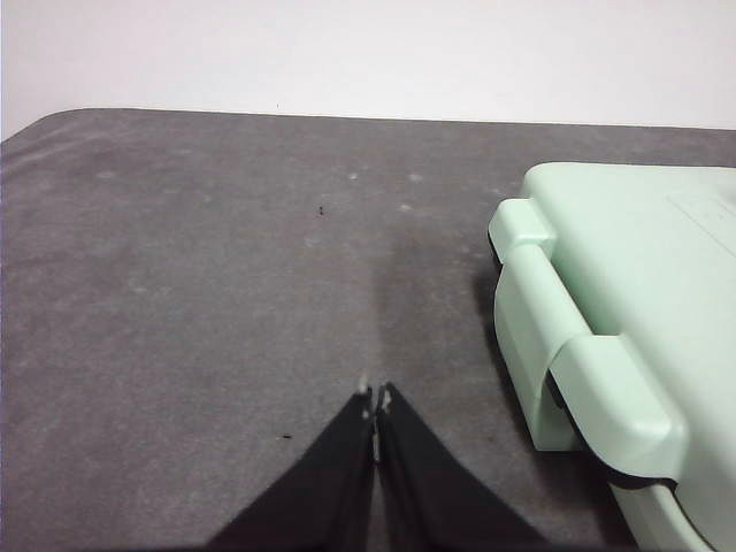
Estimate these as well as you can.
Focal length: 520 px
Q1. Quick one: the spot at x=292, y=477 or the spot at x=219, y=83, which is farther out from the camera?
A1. spot at x=219, y=83

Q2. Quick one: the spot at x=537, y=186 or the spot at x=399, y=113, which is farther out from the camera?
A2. spot at x=399, y=113

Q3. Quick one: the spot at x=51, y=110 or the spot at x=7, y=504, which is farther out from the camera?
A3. spot at x=51, y=110

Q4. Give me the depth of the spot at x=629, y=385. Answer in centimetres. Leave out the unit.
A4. 18.3

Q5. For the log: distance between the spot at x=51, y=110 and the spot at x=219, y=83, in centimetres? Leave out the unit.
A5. 21.6

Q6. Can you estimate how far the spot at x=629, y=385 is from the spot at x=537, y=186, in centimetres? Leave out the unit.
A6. 16.1

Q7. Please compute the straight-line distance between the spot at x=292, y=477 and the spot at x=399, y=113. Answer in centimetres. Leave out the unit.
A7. 65.7

